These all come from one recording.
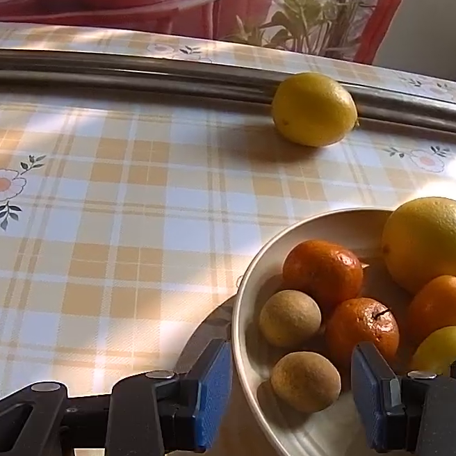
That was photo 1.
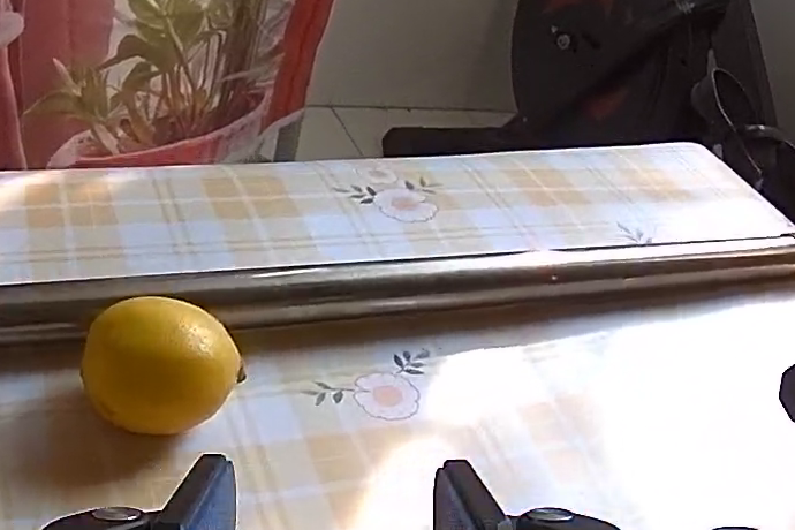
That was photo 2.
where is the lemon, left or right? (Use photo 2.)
left
